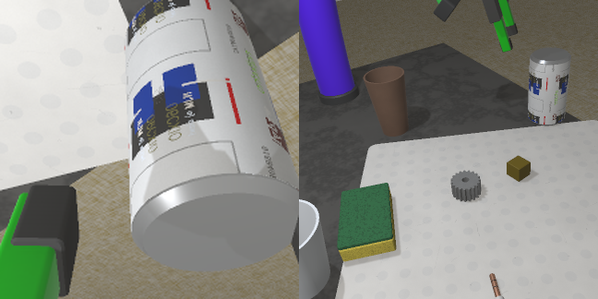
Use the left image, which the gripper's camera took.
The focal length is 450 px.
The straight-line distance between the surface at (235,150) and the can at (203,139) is 1.2 centimeters.
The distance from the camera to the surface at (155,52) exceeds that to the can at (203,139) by 4.0 centimeters.
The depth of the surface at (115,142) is 30.8 centimeters.
